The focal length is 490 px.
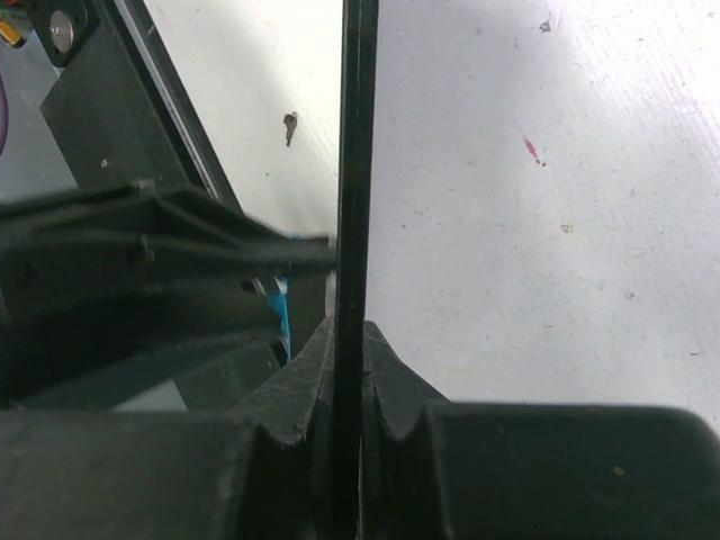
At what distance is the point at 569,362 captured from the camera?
257 millimetres

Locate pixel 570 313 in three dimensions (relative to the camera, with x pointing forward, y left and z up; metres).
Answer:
(0.249, -0.108, -0.022)

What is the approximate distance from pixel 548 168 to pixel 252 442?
230 millimetres

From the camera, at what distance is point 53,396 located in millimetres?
151

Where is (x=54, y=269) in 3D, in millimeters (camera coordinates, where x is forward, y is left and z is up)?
(140, 89, 0)

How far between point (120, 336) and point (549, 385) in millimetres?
213

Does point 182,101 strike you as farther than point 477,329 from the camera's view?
Yes

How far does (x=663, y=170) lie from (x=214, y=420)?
0.235 metres

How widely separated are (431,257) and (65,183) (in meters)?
0.368

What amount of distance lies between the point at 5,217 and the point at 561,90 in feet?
0.746

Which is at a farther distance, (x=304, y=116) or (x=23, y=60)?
(x=23, y=60)

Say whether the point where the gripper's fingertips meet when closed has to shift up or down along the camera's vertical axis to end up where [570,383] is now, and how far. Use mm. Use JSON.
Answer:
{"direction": "down", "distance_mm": 42}

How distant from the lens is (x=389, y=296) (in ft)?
0.995

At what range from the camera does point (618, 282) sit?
234mm

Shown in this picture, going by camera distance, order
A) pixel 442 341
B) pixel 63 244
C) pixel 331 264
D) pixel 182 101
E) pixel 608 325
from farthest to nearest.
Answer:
pixel 182 101 > pixel 442 341 > pixel 608 325 > pixel 331 264 > pixel 63 244

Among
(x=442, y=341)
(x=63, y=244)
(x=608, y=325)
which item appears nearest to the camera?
(x=63, y=244)

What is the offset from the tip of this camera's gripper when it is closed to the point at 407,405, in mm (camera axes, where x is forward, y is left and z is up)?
(-68, -12, -5)

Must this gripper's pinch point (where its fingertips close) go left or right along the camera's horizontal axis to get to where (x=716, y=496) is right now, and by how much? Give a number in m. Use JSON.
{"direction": "right", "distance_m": 0.026}

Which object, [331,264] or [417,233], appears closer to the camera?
[331,264]

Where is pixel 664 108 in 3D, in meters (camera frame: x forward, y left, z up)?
(0.207, -0.130, 0.069)

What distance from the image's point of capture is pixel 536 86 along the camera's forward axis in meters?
0.230

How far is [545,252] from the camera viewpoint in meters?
0.249

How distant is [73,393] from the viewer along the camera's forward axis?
0.511 ft

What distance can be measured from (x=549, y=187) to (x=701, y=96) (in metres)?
0.069

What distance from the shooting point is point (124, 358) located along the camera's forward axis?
167mm

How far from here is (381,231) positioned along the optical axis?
0.966 ft

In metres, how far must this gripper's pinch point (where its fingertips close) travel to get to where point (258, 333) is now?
0.058
